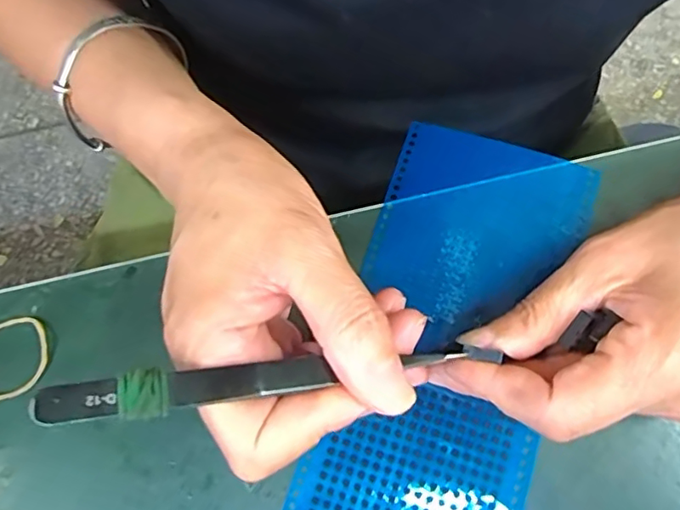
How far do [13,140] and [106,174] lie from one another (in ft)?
0.67

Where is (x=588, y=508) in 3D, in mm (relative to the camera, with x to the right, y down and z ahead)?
(97, 99, 219)

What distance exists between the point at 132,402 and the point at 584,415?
132 millimetres

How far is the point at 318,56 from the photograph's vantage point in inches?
10.35

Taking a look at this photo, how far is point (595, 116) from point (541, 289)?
0.31m

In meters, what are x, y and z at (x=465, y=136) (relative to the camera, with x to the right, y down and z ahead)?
(0.059, -0.055, 0.266)

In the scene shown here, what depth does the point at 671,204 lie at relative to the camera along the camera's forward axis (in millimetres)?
196

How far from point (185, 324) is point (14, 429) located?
116mm

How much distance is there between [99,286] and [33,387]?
47 mm

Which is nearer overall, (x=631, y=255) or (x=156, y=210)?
(x=631, y=255)

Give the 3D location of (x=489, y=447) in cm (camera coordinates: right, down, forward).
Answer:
(6.0, 7.7, 22.5)

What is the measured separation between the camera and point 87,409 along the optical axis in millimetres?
153

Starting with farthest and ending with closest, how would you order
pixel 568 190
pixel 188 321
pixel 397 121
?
1. pixel 397 121
2. pixel 568 190
3. pixel 188 321

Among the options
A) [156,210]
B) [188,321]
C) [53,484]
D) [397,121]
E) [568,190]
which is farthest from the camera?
[156,210]

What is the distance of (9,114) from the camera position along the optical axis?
1.16 m

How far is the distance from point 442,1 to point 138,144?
13.2 centimetres

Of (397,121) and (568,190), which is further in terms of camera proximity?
(397,121)

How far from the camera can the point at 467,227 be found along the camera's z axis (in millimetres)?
254

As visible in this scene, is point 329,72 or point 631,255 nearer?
point 631,255

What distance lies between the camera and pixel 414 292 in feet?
0.81

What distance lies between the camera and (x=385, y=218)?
25.4 centimetres

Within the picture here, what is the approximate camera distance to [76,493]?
0.751ft

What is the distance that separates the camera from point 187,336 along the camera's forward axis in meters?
0.17
